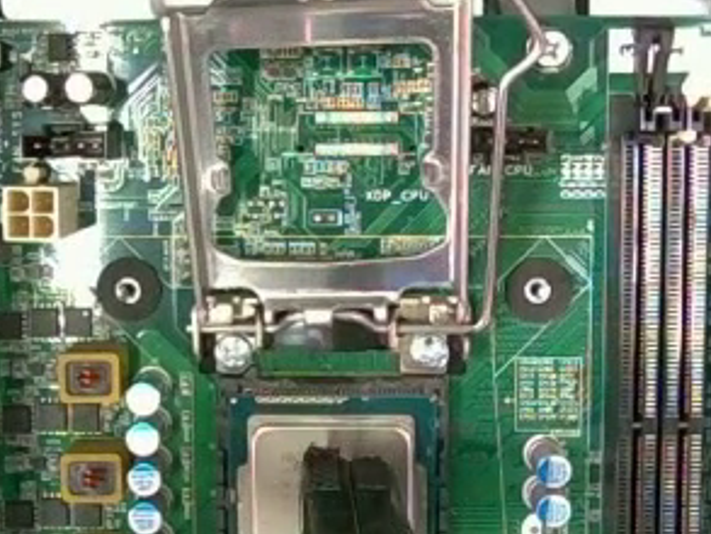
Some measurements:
Input: Depth of the cpu at [270, 479] from the viewer?
[1] 2.4 inches
[2] 3.4 inches
[3] 4.9 inches
[4] 6.9 inches
Output: 4
Input: Range to the surface at [510, 435]?
[1] 4.2 inches
[2] 12.5 inches
[3] 7.2 inches
[4] 2.4 inches
Output: 3
Input: Distance from the cpu at [270, 479] to the surface at [180, 328]?
[1] 1.3 inches
[2] 0.8 inches
Output: 1
Input: Depth of the surface at [561, 510] from the viewer?
[1] 7.0 inches
[2] 3.3 inches
[3] 1.6 inches
Output: 1
